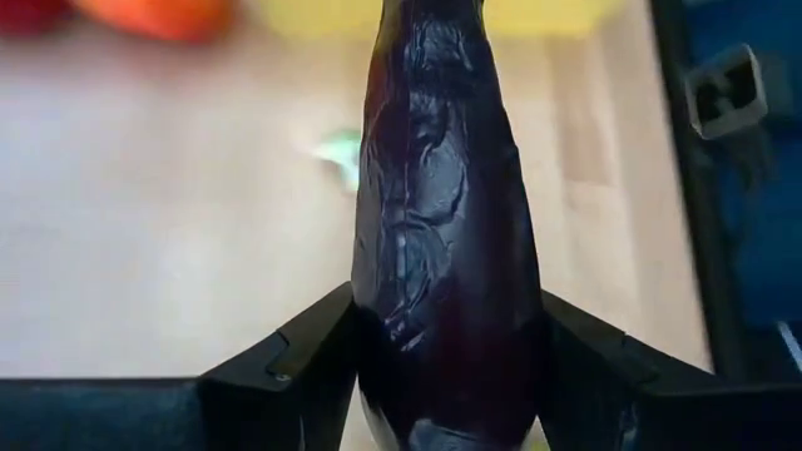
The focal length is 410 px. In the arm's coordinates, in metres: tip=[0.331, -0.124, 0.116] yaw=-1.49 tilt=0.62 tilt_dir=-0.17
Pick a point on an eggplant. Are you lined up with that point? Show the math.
Eggplant: pixel (444, 273)
Where the gripper would land if lowered straight down: (442, 300)
Gap right in the image ≈ -0.008 m
Gap up in the image ≈ 0.003 m
Image right, in the arm's axes = (cos(yaw), sin(yaw)) = (cos(-1.49), sin(-1.49)) = (0.081, -0.997)
Image up, in the arm's axes = (-sin(yaw), cos(yaw)) = (0.997, 0.081)
Move = gap right * image right + gap up * image up = -0.008 * (0.081, -0.997) + 0.003 * (0.997, 0.081) = (0.002, 0.008) m
Target = tip + move = (0.331, -0.124) + (0.002, 0.008) = (0.333, -0.116) m
Distance to move = sqrt(0.002^2 + 0.008^2) = 0.008 m
Lined up (within 0.02 m)? 0.008 < 0.02, so yes
